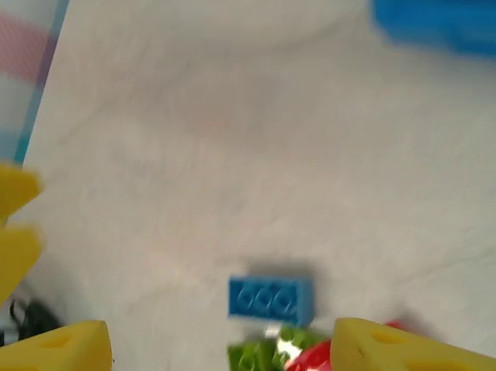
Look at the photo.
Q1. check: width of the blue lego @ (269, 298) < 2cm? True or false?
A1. False

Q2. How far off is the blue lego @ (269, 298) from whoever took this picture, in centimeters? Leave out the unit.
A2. 29.7

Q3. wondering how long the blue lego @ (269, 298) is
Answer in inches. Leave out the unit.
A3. 2.6

